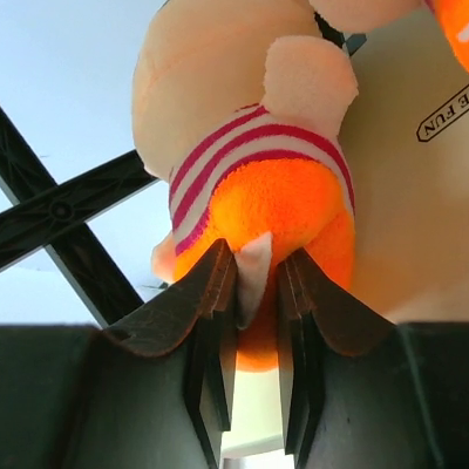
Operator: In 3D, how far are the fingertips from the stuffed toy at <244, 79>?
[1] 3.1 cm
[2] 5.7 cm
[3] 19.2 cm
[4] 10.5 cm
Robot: 2
